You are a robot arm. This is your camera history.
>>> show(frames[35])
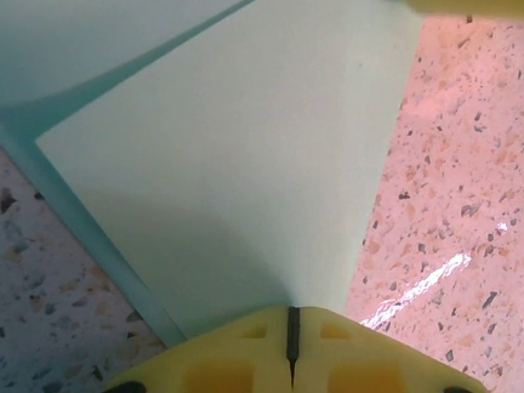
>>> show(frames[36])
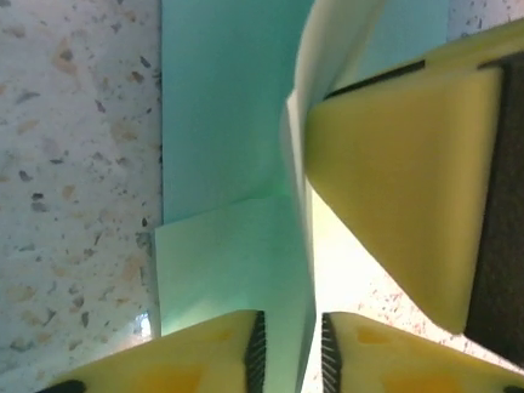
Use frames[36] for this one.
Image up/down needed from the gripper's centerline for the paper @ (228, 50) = up
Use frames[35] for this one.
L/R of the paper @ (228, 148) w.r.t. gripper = left
